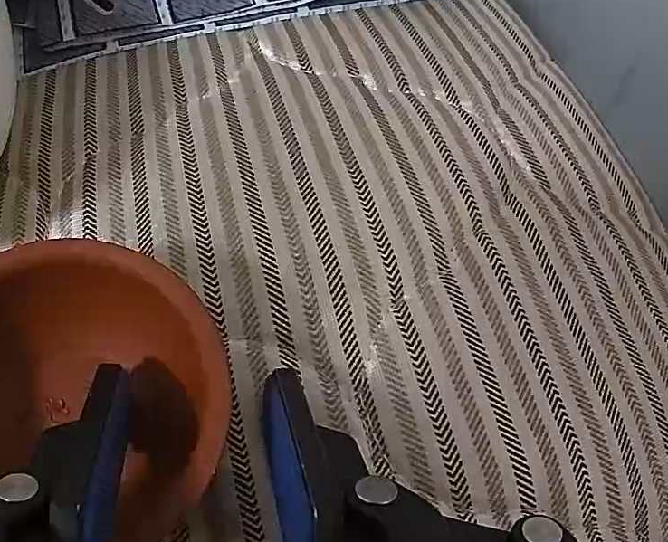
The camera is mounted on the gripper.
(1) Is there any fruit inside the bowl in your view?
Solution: No, I don't see any fruit in the bowl.
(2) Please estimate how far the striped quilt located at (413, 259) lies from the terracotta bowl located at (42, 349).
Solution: 4.0 inches.
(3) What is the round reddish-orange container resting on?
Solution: The striped covering
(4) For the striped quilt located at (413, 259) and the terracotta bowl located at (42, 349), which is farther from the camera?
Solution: The striped quilt.
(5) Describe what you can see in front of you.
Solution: A reddish-orange bowl sits on a wrinkled, beige surface covering with dark and grayish-brown striped patterns. My two gripper fingers, with blue inner pads, reach in from the bottom, and one of them is over the bowl. A dark patterned material with light lines lies at the top left, and a plain gray surface is at the top right.
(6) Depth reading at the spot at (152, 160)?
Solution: 6.5 inches.
